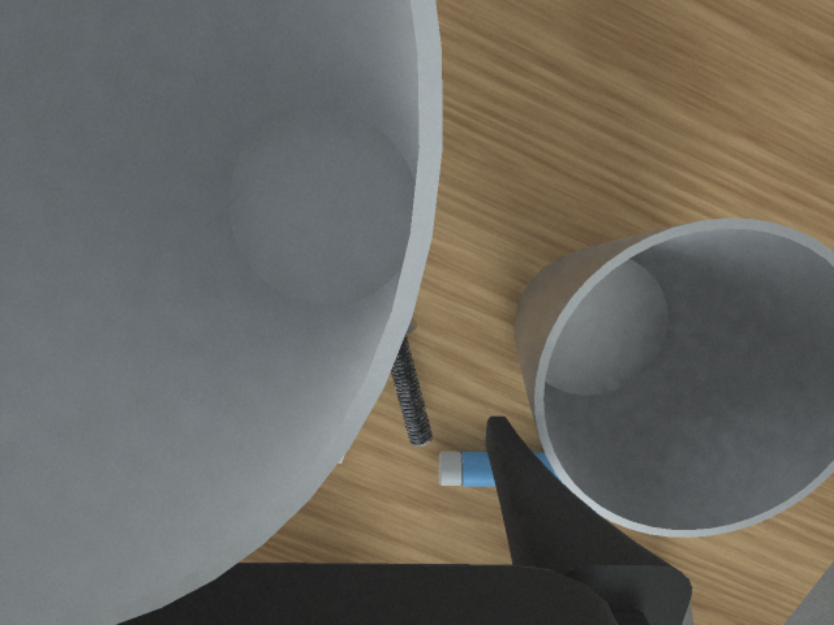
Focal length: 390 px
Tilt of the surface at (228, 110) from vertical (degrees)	1 deg
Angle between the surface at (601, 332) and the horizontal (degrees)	0 deg
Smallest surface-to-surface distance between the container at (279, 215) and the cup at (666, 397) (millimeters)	42 millimeters
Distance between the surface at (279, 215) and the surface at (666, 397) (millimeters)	189 millimeters
